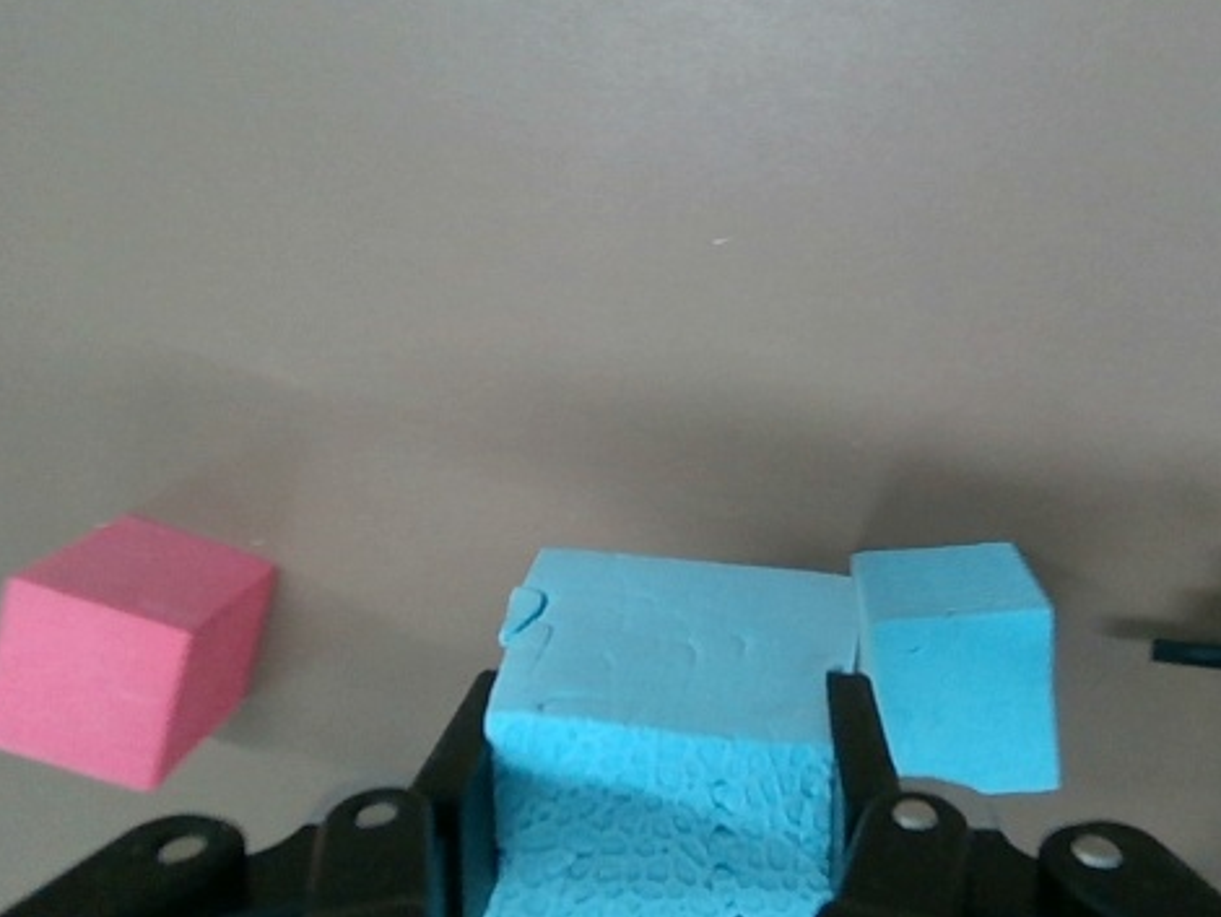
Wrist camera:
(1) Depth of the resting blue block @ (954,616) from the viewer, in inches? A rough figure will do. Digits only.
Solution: 12
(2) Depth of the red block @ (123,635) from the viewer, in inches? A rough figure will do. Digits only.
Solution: 12
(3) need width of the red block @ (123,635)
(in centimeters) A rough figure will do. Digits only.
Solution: 8
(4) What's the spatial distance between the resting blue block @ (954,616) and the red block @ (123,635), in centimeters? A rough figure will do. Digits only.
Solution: 26
